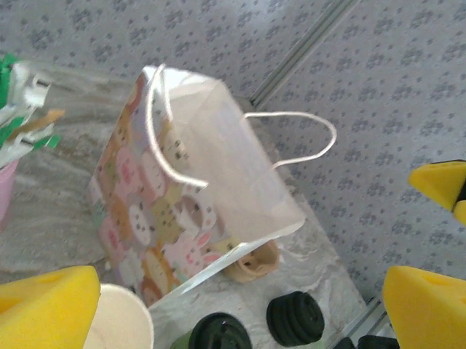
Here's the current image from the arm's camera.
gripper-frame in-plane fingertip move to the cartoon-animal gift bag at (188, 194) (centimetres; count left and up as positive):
[5, -6]
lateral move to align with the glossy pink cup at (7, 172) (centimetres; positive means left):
23
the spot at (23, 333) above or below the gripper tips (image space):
below
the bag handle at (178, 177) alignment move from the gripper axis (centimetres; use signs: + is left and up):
[5, -2]
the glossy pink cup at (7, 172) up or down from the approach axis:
down
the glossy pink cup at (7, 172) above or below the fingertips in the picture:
above
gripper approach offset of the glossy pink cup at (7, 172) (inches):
7
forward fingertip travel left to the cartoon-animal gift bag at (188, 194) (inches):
7
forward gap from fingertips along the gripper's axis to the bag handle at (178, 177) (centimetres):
12
